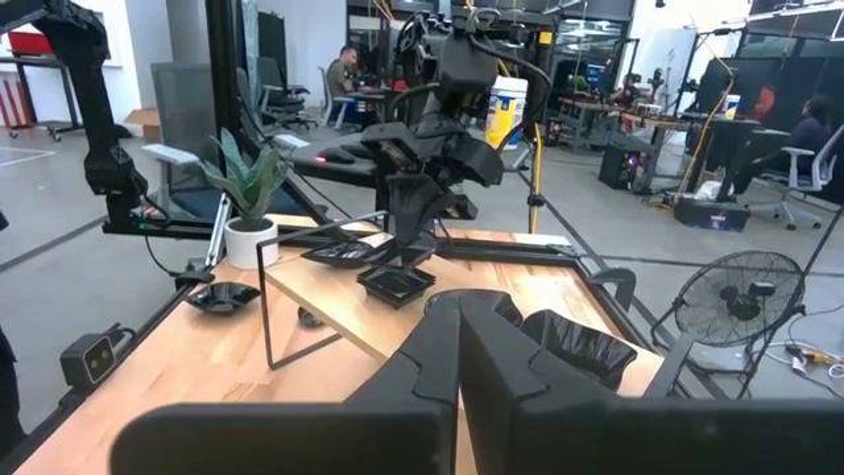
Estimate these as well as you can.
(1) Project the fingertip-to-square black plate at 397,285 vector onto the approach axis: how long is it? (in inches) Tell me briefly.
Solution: Approx. 12.2 inches.
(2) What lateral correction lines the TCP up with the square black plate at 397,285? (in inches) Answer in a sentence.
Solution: It comes to 1.3 inches to the left.
